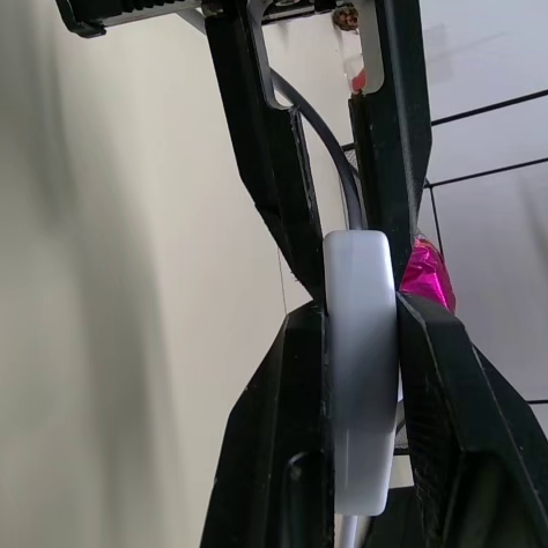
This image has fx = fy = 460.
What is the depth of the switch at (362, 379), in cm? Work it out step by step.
True size ≈ 5.6 cm
Edge pixels: (358, 231), (367, 515)
Apparent size = √((367 − 358)² + (515 − 231)²) = 284 px
Distance from the camera = focal length × true size / apparent size = 460 × 5.6 / 284 = 9.1 cm
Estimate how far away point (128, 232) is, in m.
0.187
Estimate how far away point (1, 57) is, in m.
0.148
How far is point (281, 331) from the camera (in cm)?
8.1
